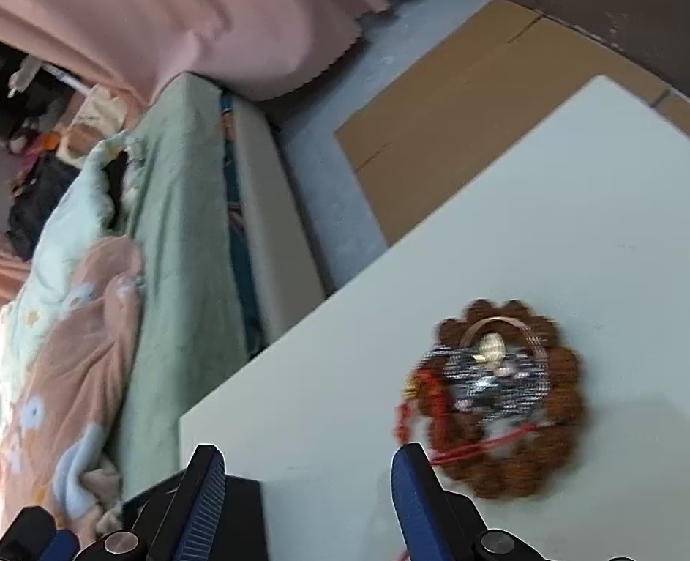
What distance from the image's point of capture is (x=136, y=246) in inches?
27.71

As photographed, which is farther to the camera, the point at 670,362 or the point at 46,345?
the point at 46,345

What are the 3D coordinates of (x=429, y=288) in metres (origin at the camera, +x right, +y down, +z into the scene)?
(0.049, 0.004, 0.261)

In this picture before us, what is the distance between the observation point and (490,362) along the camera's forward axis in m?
0.20

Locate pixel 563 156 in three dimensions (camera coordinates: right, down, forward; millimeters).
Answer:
(124, -73, 229)

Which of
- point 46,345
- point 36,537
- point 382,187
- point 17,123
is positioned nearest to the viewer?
point 36,537

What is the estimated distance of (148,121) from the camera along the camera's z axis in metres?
1.22

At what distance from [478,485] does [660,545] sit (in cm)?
8.6

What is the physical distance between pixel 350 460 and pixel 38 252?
101.2 centimetres

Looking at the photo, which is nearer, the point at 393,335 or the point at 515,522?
the point at 515,522

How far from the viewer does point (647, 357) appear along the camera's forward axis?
159 mm

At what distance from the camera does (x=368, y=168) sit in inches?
44.69

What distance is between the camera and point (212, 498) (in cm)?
9.4

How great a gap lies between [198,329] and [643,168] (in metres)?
0.48

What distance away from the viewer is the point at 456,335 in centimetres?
21.8

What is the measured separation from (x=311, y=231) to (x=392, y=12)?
0.95 meters

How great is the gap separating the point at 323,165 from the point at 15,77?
4.314 ft

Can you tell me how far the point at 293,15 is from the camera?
4.107 feet

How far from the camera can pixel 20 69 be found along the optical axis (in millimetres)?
1291

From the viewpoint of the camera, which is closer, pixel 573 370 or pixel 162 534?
pixel 162 534

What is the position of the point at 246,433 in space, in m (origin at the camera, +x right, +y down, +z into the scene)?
(-0.073, 0.113, 0.315)

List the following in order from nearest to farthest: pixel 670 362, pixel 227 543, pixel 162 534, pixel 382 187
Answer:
pixel 162 534 → pixel 670 362 → pixel 227 543 → pixel 382 187

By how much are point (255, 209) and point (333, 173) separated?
403 millimetres
